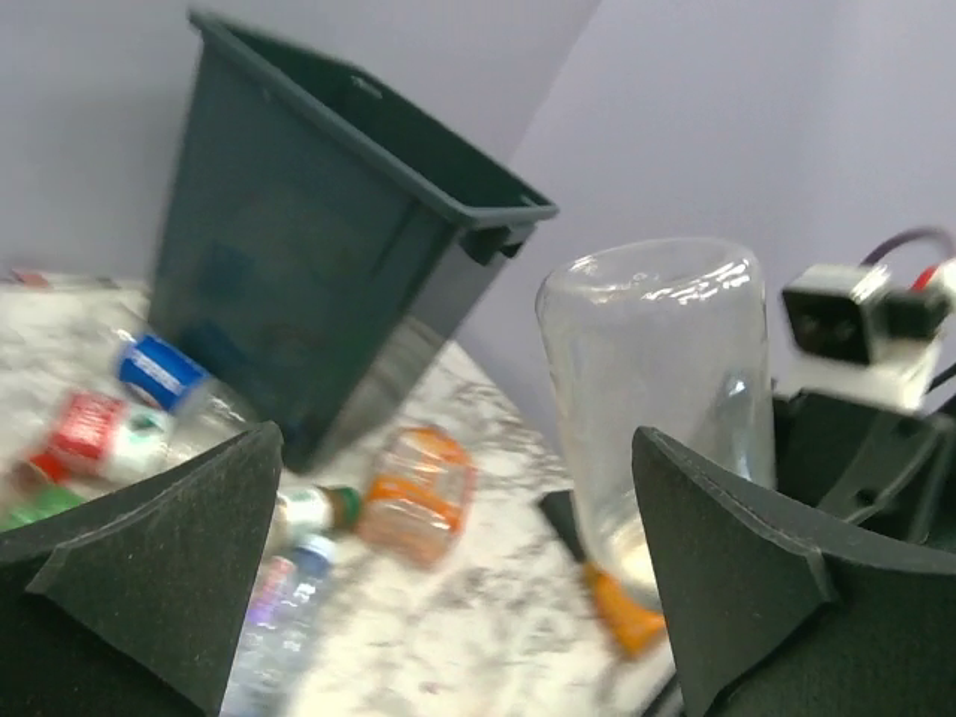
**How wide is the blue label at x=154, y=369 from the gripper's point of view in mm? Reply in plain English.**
From the image, the width of the blue label at x=154, y=369 is estimated at 53 millimetres.

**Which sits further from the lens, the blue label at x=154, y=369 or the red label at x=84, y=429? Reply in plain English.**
Between the blue label at x=154, y=369 and the red label at x=84, y=429, the one that lies farther from the camera is the blue label.

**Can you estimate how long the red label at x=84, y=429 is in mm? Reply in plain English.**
Measured along its longest side, the red label at x=84, y=429 is about 59 millimetres.

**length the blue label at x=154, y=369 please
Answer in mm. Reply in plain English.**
The maximum extent of the blue label at x=154, y=369 is roughly 75 millimetres.

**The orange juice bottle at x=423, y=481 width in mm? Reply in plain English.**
The orange juice bottle at x=423, y=481 is roughly 102 millimetres across.

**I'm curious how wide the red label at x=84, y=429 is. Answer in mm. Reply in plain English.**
Edge to edge, the red label at x=84, y=429 spans 39 millimetres.

